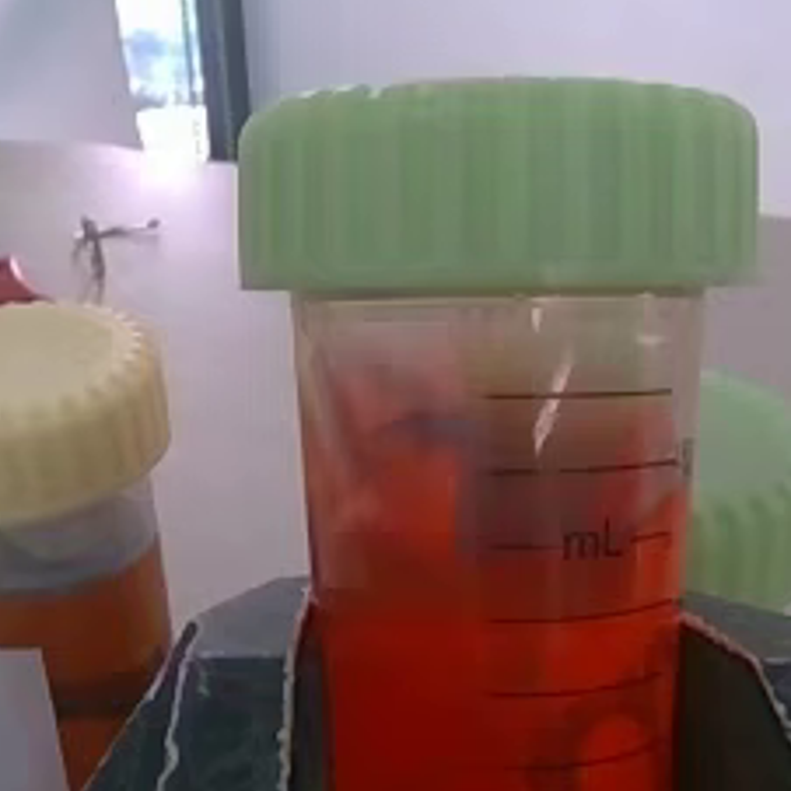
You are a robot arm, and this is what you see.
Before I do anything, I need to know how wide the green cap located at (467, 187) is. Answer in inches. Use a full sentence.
The width across the green cap located at (467, 187) works out to 0.5 inches.
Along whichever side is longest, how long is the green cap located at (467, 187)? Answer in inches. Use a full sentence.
The maximum extent of the green cap located at (467, 187) is roughly 1.2 inches.
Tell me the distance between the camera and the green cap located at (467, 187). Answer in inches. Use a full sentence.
The depth of the green cap located at (467, 187) is 3.0 inches.
